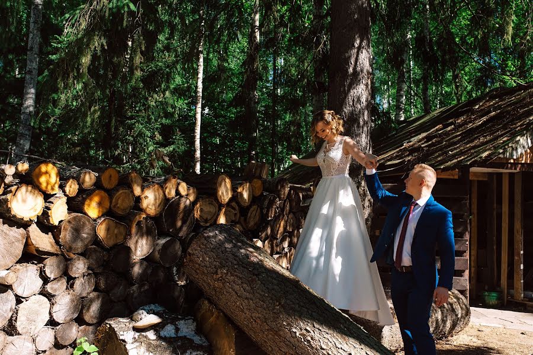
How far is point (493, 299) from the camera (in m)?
8.672
